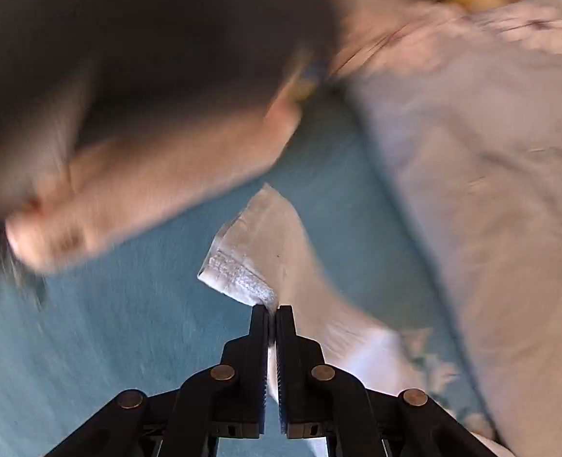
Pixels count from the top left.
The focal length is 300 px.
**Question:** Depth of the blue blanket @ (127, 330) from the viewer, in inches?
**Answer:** 6 inches

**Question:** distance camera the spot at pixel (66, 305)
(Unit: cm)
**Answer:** 15 centimetres

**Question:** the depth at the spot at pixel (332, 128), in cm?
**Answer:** 22 centimetres

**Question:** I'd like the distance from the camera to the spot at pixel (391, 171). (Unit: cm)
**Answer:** 22 centimetres

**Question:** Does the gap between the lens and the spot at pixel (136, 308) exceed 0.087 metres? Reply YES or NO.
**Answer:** YES

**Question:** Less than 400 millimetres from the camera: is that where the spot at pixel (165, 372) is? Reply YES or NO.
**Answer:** YES

